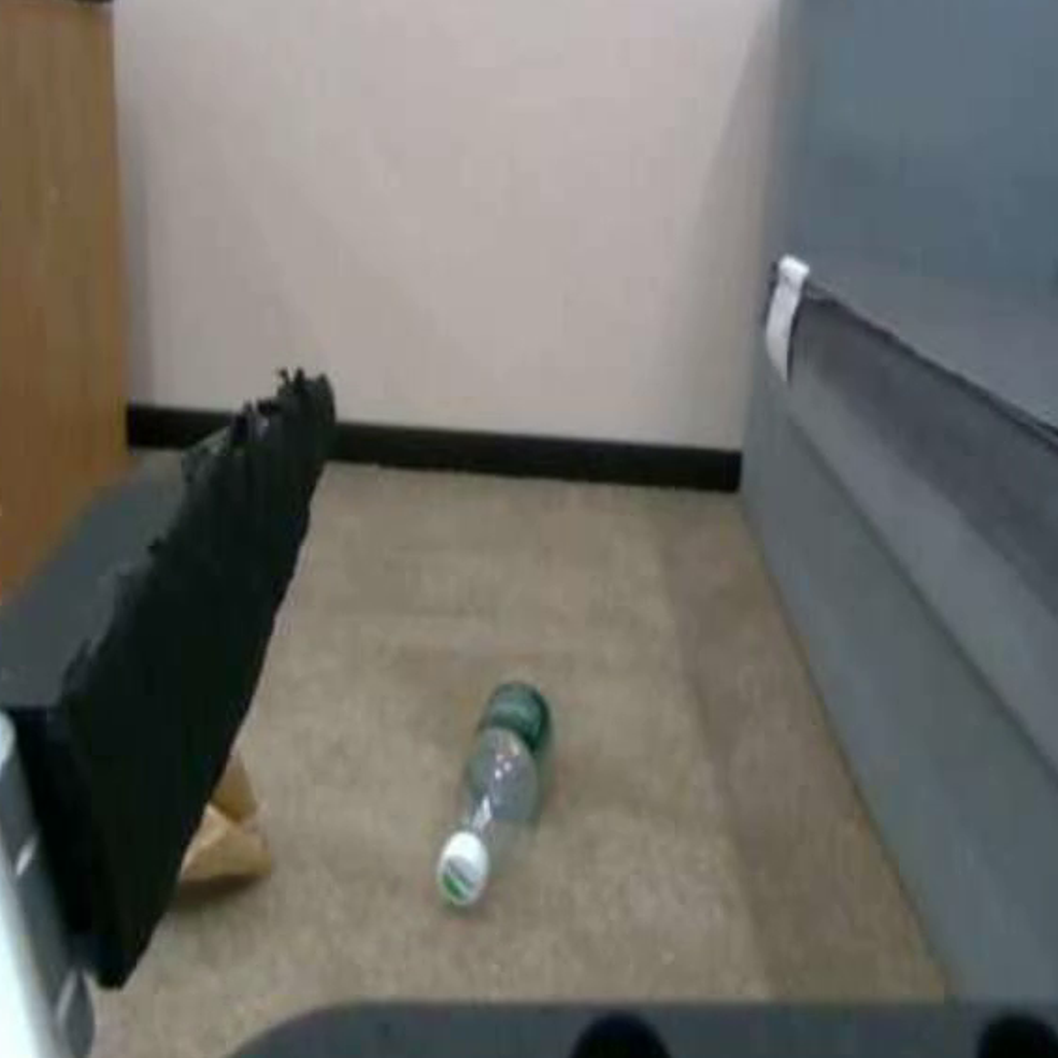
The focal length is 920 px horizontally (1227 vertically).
open gripper how much for the bottle, in centimetres?

approx. 6.2cm

